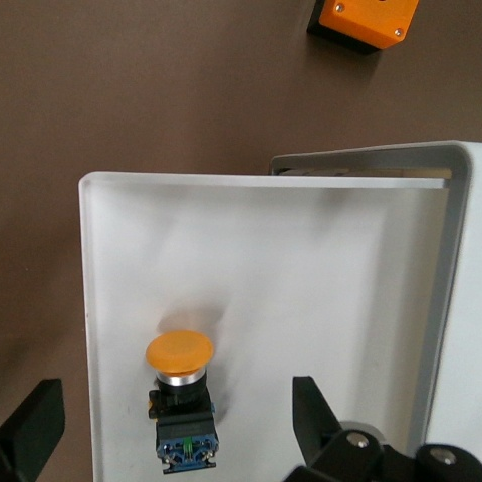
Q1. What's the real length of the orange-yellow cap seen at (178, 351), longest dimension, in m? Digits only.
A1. 0.039

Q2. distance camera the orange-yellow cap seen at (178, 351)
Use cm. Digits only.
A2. 22.2

